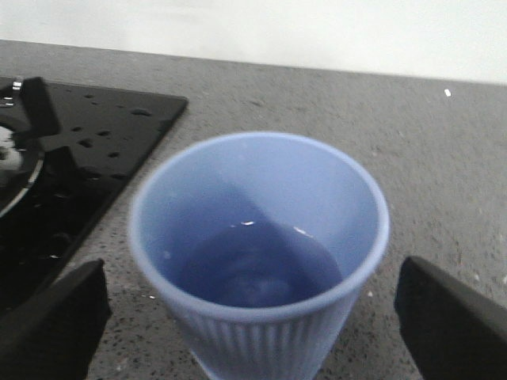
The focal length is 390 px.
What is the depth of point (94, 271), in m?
0.105
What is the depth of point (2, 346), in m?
0.071
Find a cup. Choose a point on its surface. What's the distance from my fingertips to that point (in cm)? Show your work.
Where the fingertips would meet: at (258, 287), depth ≈ 11.7 cm
Cup: at (250, 177), depth ≈ 17.1 cm
Forward = object depth − fingertip depth = 17.1 − 11.7 = 5.4 cm
Right of the fingertips ≈ -0.3 cm
Down from the fingertips ≈ -3.4 cm
Distance = √(forward² + right² + down²) = √(5.4² + (-0.3)² + (-3.4)²) = 6.4 cm
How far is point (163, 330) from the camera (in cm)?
21.1
